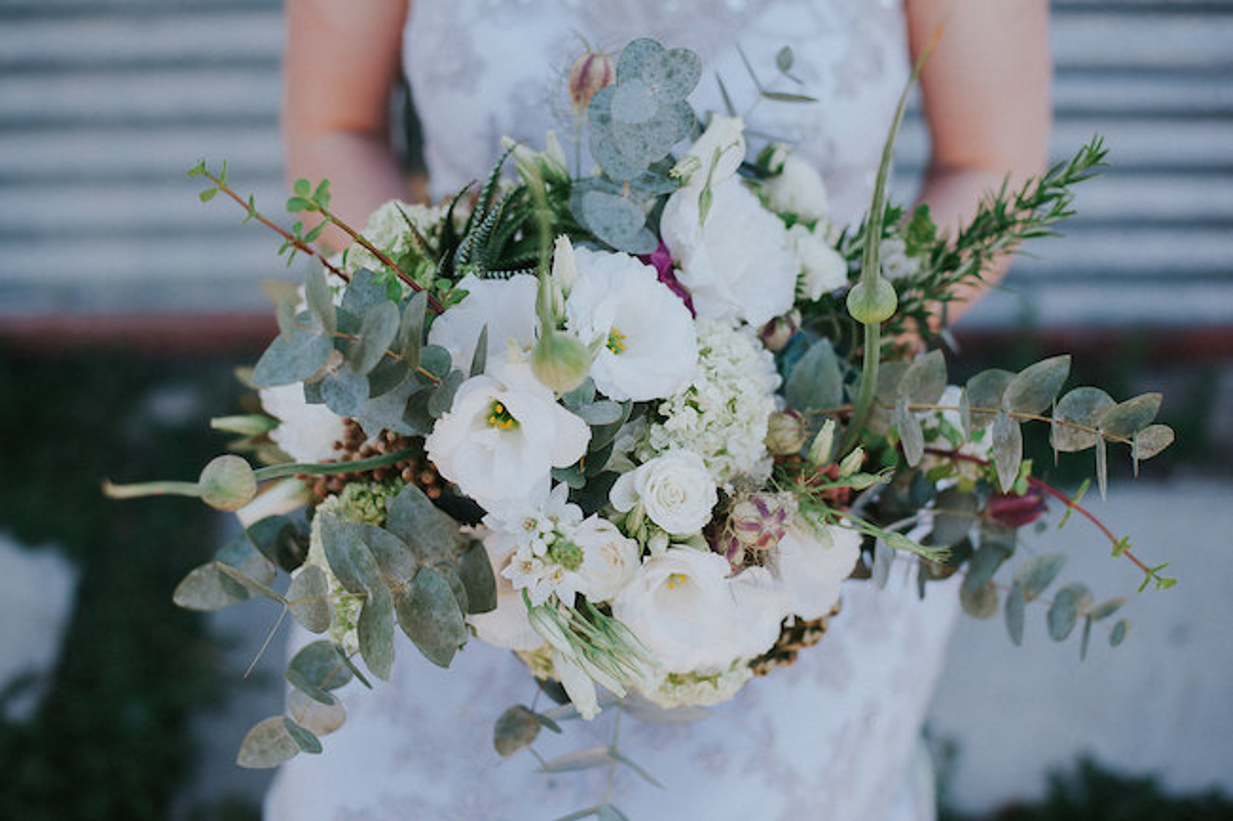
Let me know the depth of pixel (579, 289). about 22.5 inches
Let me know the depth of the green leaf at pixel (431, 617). about 23.4 inches
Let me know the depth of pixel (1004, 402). about 24.9 inches
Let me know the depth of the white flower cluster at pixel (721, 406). about 24.2 inches
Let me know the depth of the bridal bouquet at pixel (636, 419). about 24.5 inches
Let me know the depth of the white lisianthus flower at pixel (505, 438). about 22.7 inches
